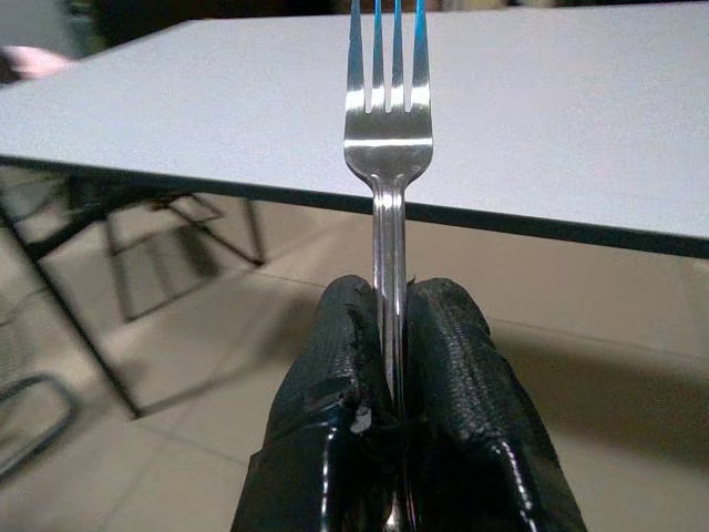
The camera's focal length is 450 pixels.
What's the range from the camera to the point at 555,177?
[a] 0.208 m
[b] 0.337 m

[b] 0.337 m

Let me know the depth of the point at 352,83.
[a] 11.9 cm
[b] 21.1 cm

[a] 11.9 cm

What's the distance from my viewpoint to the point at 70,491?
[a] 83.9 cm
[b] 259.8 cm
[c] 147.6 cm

[a] 83.9 cm

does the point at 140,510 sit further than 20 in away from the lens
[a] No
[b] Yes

[b] Yes

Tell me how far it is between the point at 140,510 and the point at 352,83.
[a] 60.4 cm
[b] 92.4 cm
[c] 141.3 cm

[b] 92.4 cm

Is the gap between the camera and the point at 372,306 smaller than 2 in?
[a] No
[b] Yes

[a] No

